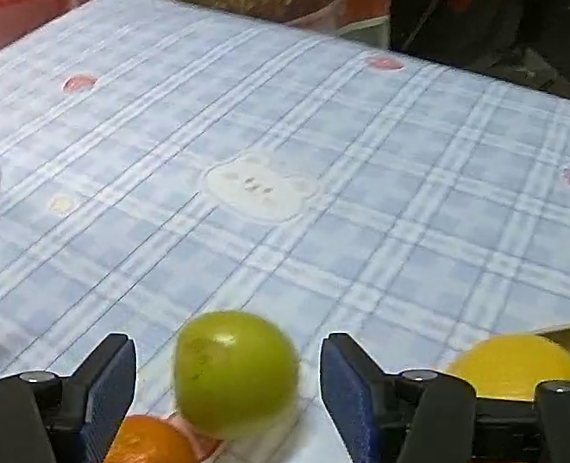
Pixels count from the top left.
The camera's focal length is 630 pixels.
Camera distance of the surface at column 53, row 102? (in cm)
approximately 42 cm

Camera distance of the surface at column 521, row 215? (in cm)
approximately 31 cm

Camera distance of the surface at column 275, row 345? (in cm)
approximately 21 cm

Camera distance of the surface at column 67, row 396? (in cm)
approximately 10 cm

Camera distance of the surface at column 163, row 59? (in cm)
approximately 46 cm

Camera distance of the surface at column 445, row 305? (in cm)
approximately 27 cm

